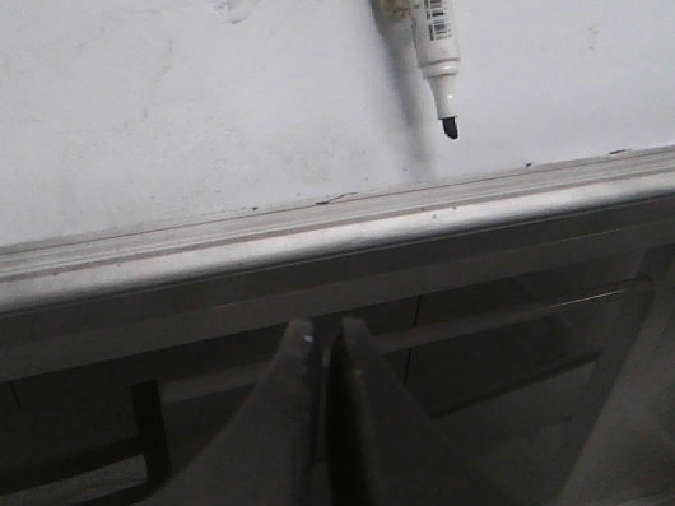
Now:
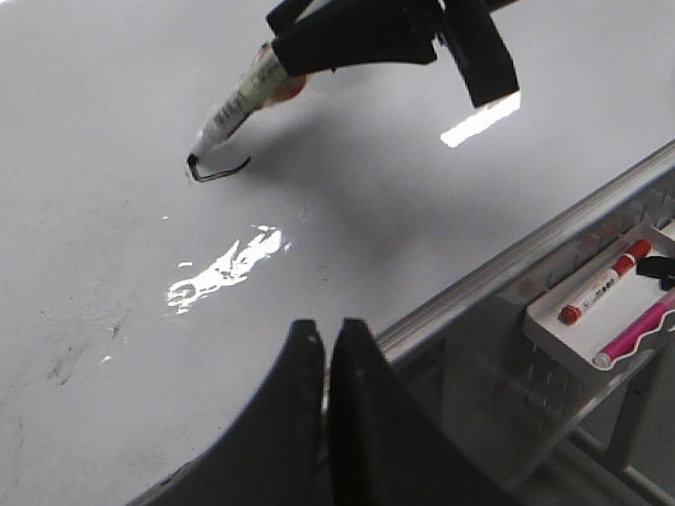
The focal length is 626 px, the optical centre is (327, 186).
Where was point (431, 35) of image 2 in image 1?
moved
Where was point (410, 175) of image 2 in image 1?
out of view
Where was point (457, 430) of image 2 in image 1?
[627, 395]
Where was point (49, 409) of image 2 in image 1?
[208, 46]
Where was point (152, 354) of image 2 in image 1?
[348, 39]
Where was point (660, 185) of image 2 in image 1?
out of view
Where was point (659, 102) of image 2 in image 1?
out of view
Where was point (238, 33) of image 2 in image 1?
out of view
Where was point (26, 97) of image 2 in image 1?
out of view
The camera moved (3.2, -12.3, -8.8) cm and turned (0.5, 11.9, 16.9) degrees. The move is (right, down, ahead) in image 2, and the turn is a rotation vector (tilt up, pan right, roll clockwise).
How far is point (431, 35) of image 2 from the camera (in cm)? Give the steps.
Match in image 1: it moved, so can't triangulate
Estimated depth ~ 27.4 cm
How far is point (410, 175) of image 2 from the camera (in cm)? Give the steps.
Match in image 1: out of view, so can't triangulate
Estimated depth ~ 39.3 cm
